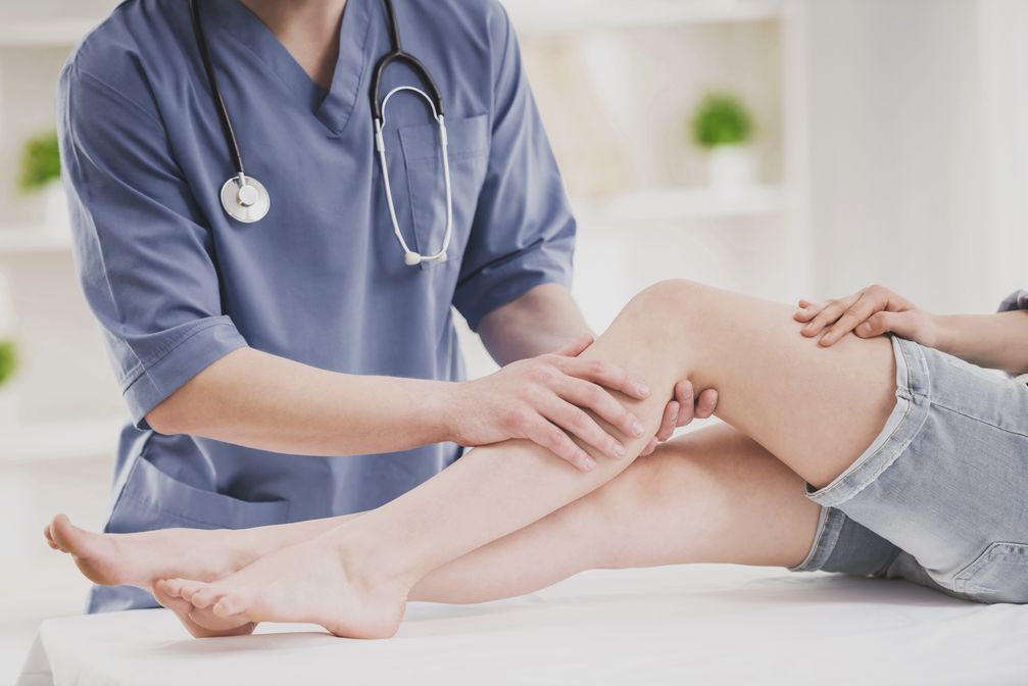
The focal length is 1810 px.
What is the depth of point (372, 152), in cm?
186.3
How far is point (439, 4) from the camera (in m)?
1.944
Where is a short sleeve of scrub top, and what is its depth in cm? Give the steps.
Pixel: (139, 244)
Edge pixels: (90, 75), (176, 389)
Apparent span = √((176 - 90)² + (389 - 75)²) = 326 px
True span ≈ 31.0 cm
Depth = focal length · true span / apparent span = 1810 · 31.0 / 326 = 172.1 cm
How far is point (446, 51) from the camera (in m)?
1.934
